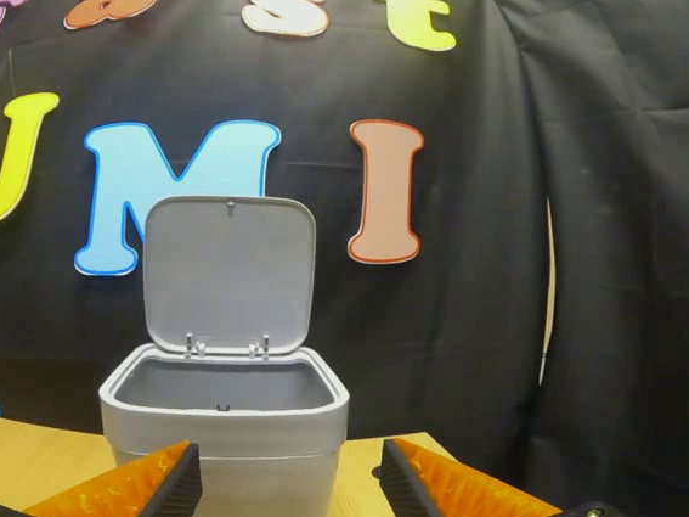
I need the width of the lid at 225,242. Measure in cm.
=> Around 19.3 cm
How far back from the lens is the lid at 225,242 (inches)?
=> Around 16.3 in
